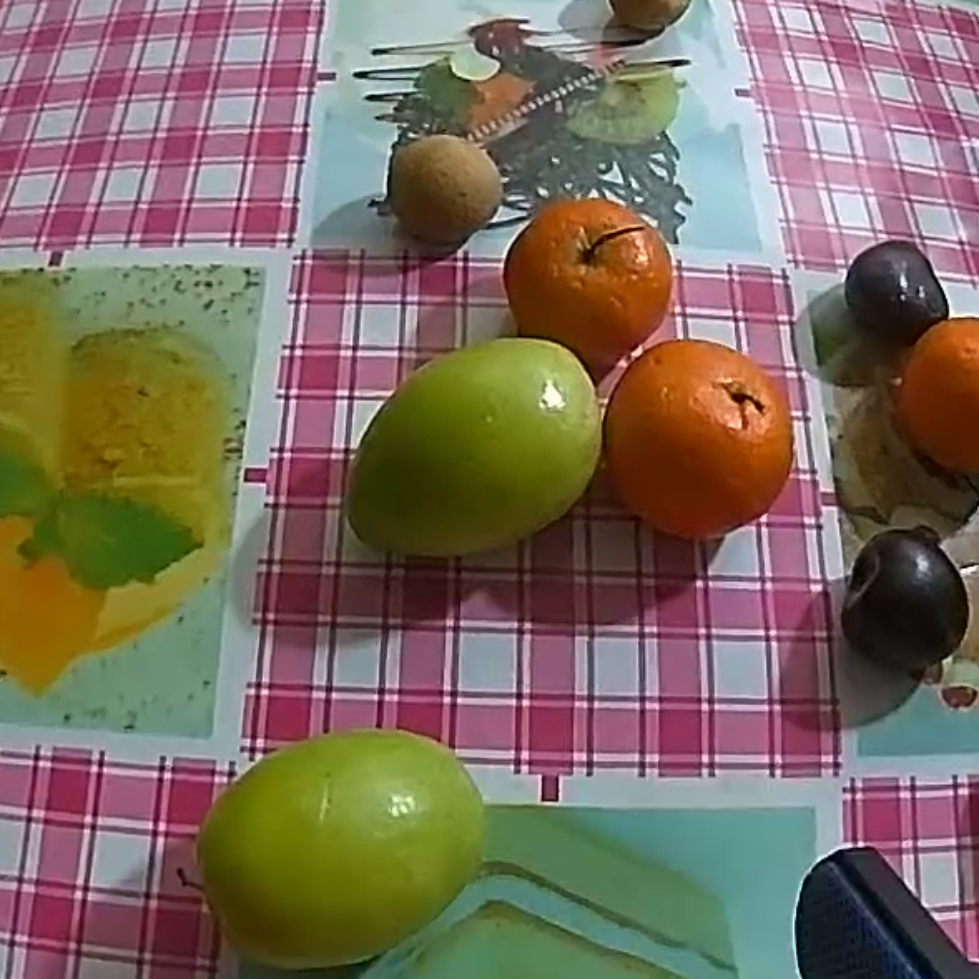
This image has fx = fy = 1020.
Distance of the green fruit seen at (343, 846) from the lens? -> 15.8 centimetres.
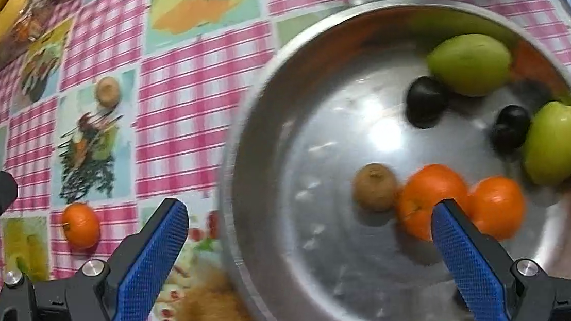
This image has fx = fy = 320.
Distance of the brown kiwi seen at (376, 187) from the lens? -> 16.5 centimetres.
